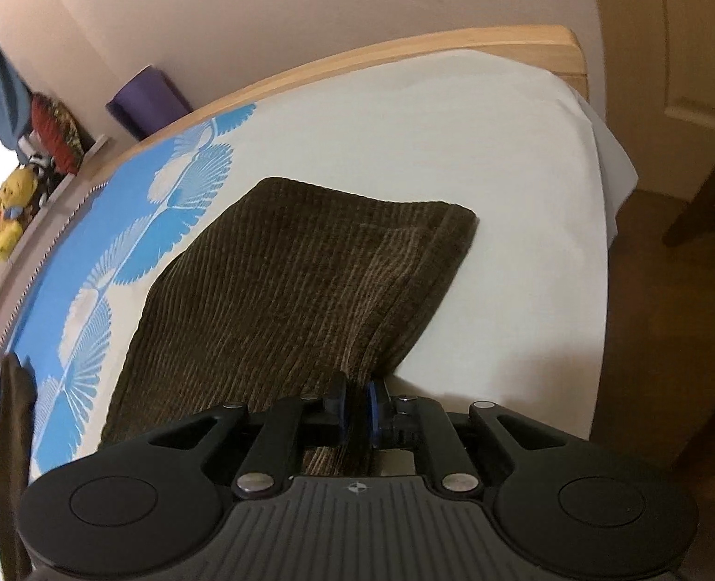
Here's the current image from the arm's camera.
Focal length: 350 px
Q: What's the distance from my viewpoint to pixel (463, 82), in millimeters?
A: 285 millimeters
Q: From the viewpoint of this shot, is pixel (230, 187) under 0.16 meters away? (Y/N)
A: N
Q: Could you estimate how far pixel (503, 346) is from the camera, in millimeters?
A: 139 millimeters
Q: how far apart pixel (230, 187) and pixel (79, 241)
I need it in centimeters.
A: 56.3 centimeters
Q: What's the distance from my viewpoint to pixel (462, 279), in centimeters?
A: 15.8 centimeters
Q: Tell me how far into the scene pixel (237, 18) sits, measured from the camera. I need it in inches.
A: 27.7 inches
